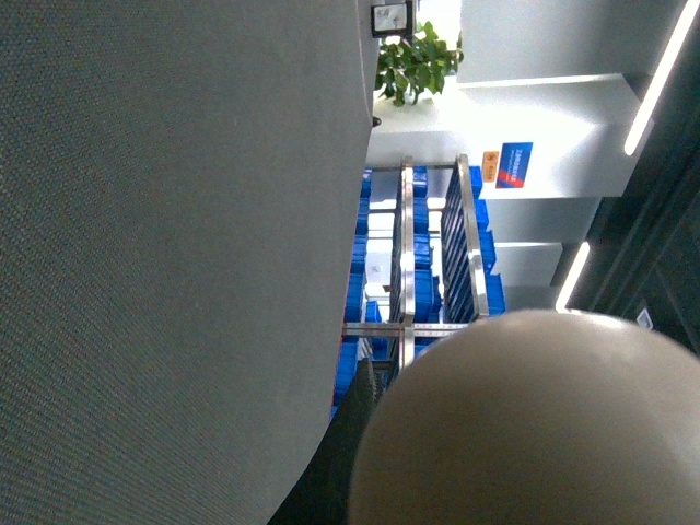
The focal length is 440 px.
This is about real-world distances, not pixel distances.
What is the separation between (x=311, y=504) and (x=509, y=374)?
0.135ft

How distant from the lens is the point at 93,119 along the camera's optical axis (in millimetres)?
188

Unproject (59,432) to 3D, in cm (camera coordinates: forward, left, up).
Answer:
(17.1, 11.7, -6.2)

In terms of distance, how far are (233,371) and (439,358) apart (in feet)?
0.923

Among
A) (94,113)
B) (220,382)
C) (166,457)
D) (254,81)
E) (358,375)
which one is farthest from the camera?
(254,81)

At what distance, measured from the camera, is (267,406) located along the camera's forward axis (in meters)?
0.416

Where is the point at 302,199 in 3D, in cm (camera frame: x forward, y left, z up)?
(55.6, 7.3, 9.3)

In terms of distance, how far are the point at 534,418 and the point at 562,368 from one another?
11 millimetres

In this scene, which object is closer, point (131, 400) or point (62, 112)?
point (62, 112)

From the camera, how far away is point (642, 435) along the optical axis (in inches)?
2.58

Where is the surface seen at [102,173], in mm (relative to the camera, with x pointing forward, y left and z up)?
(194, 114, 44)

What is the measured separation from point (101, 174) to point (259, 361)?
23.8 cm

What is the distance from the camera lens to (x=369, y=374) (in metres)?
0.108

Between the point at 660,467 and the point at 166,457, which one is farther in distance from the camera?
the point at 166,457

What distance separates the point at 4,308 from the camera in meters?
0.149

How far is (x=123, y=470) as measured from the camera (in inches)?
8.22

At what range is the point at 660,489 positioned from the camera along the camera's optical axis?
0.061 m

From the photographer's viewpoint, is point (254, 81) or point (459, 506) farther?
point (254, 81)

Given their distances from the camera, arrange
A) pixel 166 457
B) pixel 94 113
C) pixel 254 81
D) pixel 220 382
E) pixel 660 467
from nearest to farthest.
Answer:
pixel 660 467
pixel 94 113
pixel 166 457
pixel 220 382
pixel 254 81

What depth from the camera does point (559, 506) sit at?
6.3 cm

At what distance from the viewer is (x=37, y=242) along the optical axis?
0.161m

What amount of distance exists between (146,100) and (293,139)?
0.300 metres
